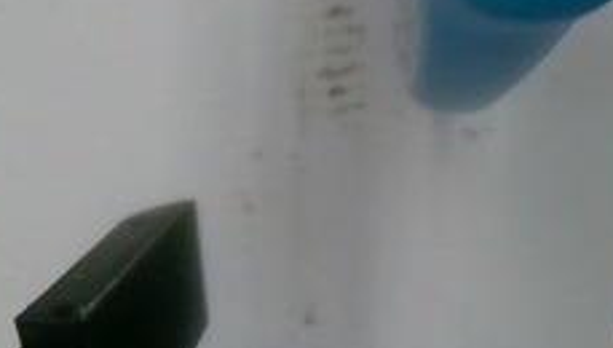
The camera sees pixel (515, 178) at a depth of 32.0 cm.
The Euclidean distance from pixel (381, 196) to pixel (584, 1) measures 23.4 cm.
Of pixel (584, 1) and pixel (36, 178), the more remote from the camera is pixel (36, 178).
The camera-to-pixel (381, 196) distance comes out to 33.6 cm.
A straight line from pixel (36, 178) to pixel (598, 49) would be 34.5 cm long.
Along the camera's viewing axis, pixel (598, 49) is 31.1 cm out.
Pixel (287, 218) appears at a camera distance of 34.8 cm.
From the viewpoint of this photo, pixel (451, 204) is 32.8 cm away.
